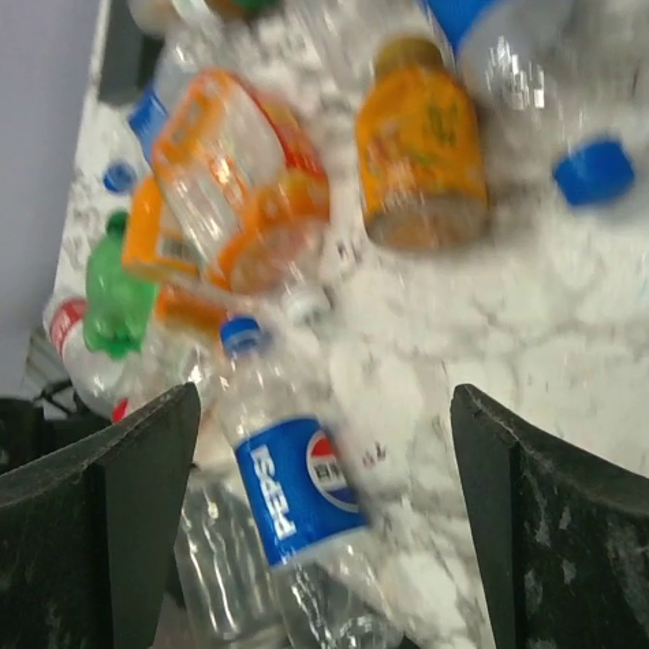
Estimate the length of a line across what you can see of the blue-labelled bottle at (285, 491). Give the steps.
Actual size: about 5.8 cm
Edge pixels: (251, 501), (344, 474)
Size in pixels = sqrt((344 - 251)^2 + (501 - 474)^2) = 97 px
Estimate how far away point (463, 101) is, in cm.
27.0
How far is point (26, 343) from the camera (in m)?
0.759
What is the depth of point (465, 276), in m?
0.300
